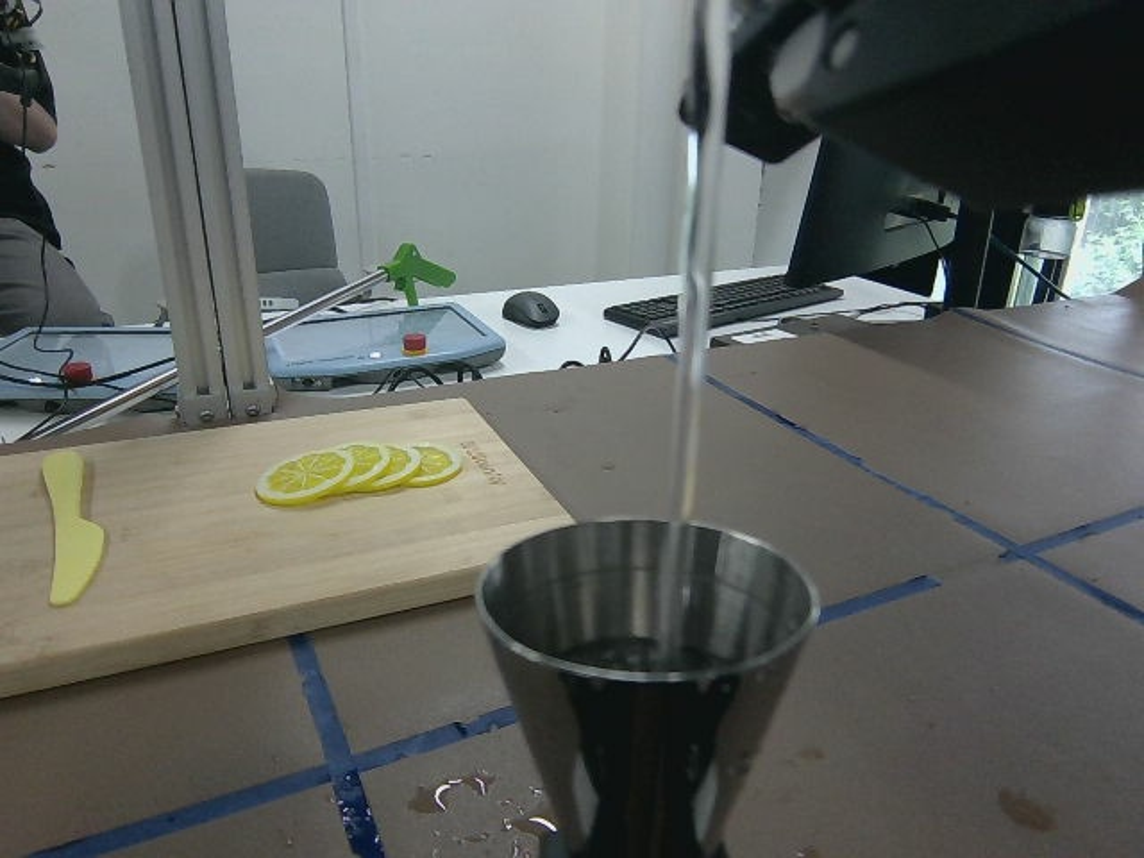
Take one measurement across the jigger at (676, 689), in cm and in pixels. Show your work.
True size: about 4.6 cm
Edges: (508, 689), (782, 689)
Size in pixels = 782 - 508 = 274 px
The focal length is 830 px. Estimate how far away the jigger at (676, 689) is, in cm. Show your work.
Distance = focal length * true size / size in pixels = 830 * 4.6 / 274 = 13.9 cm
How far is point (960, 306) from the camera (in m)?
1.080
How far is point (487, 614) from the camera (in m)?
0.149
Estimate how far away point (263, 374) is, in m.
0.623
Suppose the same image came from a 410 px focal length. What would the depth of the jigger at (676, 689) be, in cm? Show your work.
Distance = focal length * true size / size in pixels = 410 * 4.6 / 274 = 6.9 cm
